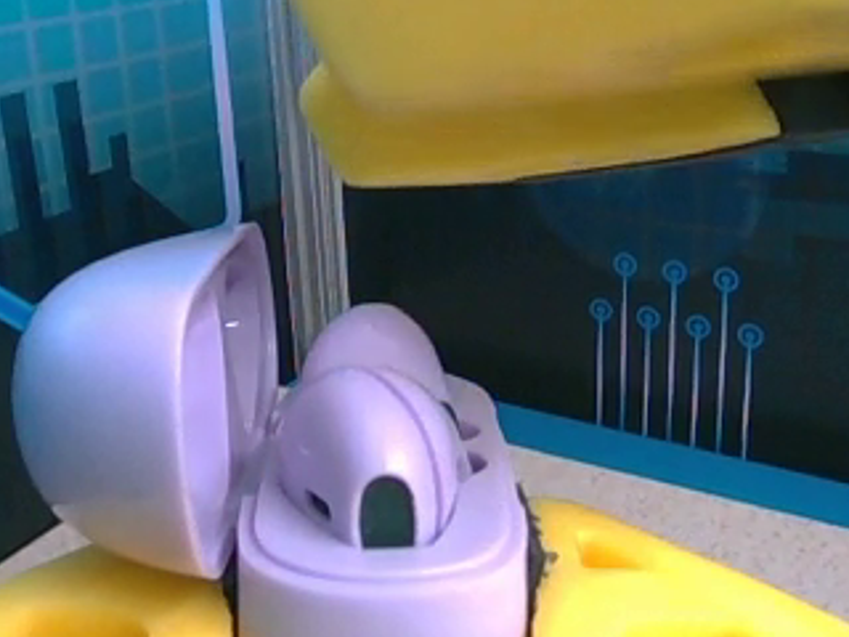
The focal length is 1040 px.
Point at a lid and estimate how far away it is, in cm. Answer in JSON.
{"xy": [144, 372], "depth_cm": 6.6}
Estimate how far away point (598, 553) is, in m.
0.08
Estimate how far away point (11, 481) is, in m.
0.67
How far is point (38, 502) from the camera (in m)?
0.69
